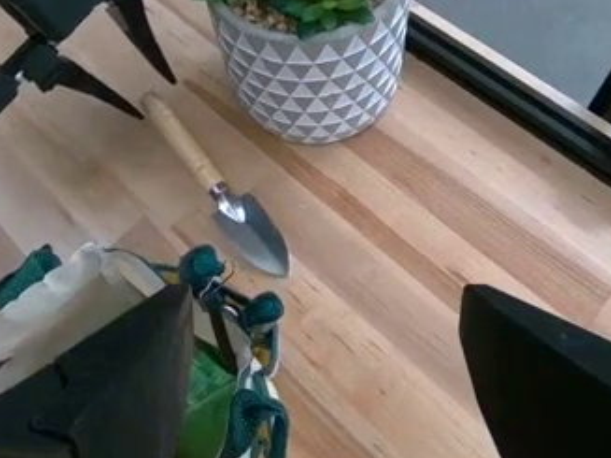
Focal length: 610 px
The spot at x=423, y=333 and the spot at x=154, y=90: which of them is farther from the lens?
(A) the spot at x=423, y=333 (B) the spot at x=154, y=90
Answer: (B) the spot at x=154, y=90
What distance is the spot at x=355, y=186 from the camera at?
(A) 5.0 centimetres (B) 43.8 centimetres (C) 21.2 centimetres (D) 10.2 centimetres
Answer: (B) 43.8 centimetres
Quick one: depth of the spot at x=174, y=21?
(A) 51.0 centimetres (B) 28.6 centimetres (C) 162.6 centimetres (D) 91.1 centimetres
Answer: (A) 51.0 centimetres
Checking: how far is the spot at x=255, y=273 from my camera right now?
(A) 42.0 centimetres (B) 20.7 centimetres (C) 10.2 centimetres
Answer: (A) 42.0 centimetres
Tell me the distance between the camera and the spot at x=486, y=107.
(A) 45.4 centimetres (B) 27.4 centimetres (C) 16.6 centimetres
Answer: (A) 45.4 centimetres
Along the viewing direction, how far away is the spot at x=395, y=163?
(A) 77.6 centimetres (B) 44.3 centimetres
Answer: (B) 44.3 centimetres
